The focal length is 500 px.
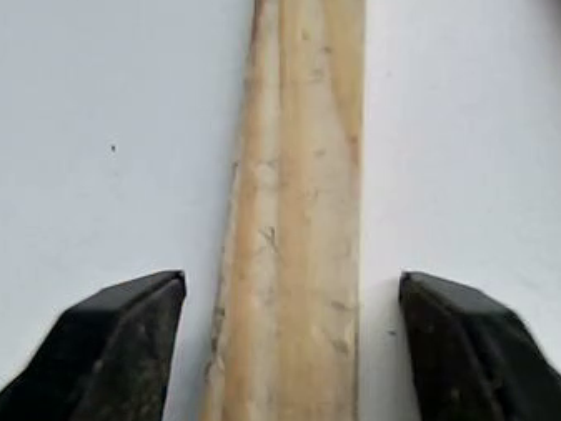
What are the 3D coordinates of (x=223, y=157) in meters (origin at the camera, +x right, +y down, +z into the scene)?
(-0.014, -0.013, 0.126)

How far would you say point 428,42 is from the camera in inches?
5.09

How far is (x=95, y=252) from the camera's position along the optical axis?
0.119 meters

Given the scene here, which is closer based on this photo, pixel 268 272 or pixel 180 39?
pixel 268 272

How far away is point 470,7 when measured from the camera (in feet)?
0.430

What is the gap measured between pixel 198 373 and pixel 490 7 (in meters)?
0.113

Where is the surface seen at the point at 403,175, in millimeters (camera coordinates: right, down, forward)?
(28, -8, 114)

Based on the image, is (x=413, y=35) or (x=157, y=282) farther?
(x=413, y=35)

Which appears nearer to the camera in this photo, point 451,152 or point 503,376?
point 503,376

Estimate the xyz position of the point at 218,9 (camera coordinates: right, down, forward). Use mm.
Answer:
(-17, -57, 146)

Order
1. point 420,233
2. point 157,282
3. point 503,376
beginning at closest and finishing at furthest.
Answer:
point 503,376, point 157,282, point 420,233

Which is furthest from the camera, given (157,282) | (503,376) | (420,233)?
(420,233)

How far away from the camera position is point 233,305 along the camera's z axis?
0.311ft

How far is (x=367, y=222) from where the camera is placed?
0.114 m

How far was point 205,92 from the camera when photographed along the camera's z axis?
0.133 m

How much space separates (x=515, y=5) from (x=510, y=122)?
3.4cm

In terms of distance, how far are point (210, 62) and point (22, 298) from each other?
3.00 inches

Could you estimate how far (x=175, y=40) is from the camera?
141mm

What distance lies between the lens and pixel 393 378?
100 mm

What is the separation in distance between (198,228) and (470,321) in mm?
68

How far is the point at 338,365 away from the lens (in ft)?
0.286

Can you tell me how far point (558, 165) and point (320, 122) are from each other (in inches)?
2.03

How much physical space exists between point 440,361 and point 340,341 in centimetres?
1.9
